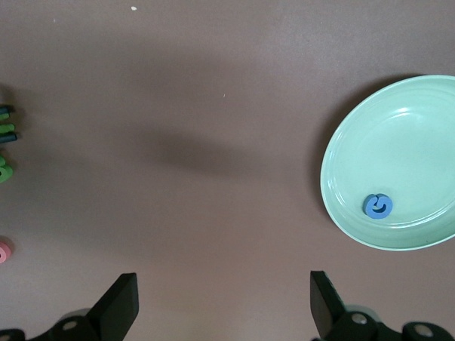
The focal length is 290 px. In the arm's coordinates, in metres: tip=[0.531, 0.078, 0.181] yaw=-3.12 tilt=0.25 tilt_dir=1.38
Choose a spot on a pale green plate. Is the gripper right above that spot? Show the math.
Pale green plate: at (408, 145)
Going straight down, the gripper lands at: (240, 166)
Error right in the picture ≈ 0.185 m
Error up in the picture ≈ 0.026 m
Picture right, in the arm's axes = (cos(yaw), sin(yaw)) = (cos(-3.12), sin(-3.12)) = (-1.000, -0.022)
Picture up, in the arm's axes = (-sin(yaw), cos(yaw)) = (0.022, -1.000)
Move = error right × picture right + error up × picture up = 0.185 × (-1.000, -0.022) + 0.026 × (0.022, -1.000) = (-0.184, -0.030) m
New position = tip + move = (0.531, 0.078) + (-0.184, -0.030) = (0.347, 0.048) m
Distance to move = √((-0.184)² + (-0.030)²) = 0.186 m
Lined up (within 0.02 m)? 0.186 ≥ 0.02, so no
